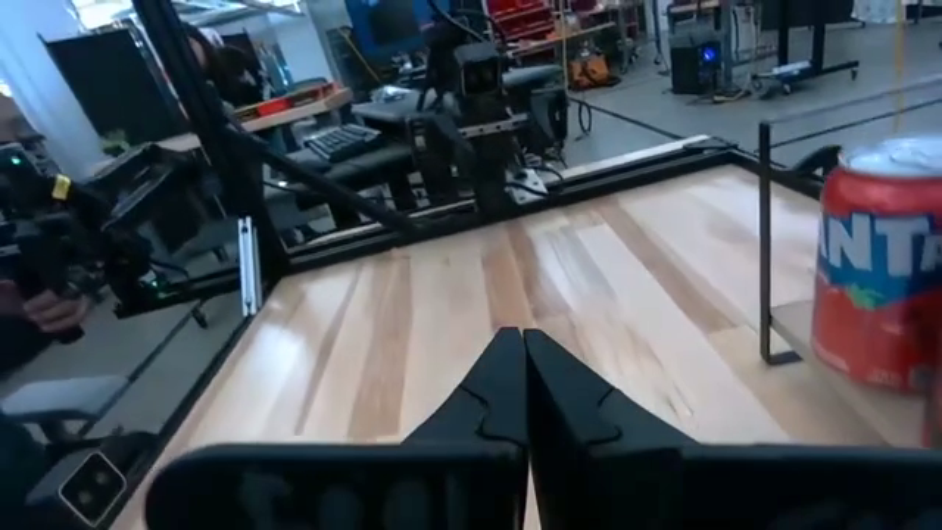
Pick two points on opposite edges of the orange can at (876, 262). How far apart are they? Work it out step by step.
True size ≈ 12.3 cm
Opposite edges: (876, 145), (876, 384)
Size in pixels = 384 - 145 = 239 px
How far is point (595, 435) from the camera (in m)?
0.062
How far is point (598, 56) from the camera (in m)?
5.264
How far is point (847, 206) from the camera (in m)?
0.225
